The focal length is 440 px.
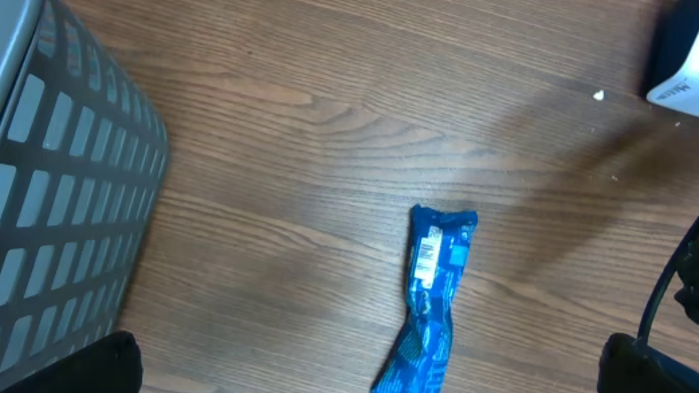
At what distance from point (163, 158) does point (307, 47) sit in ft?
0.555

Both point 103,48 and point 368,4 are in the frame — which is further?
point 368,4

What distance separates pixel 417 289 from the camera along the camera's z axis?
0.383 metres

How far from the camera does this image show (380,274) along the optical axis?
41.1cm

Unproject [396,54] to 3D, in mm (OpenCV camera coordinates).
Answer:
(46, -139, 426)

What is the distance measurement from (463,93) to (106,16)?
346 mm

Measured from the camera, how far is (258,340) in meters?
0.403

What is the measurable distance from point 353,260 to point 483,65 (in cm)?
23.1

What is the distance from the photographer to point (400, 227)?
41.5 cm

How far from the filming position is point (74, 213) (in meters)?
0.239

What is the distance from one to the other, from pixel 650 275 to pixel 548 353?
132 mm

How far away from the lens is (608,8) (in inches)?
17.29

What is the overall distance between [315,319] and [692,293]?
0.289 metres

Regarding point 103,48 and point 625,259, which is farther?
point 625,259

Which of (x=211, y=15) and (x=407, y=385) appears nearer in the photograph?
(x=407, y=385)

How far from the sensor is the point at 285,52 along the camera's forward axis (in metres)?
0.421

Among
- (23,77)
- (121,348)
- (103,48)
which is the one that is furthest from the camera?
(103,48)

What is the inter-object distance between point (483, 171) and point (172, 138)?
0.297m

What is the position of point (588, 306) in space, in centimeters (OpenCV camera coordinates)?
(23.6, 10.9, 41.8)

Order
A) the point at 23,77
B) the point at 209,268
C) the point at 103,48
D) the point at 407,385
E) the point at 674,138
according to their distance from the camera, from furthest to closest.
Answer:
the point at 674,138, the point at 209,268, the point at 407,385, the point at 103,48, the point at 23,77

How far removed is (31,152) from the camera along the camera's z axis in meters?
0.186

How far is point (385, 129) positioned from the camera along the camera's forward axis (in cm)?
42.1

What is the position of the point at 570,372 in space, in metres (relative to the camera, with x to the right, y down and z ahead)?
(0.217, 0.172, 0.413)
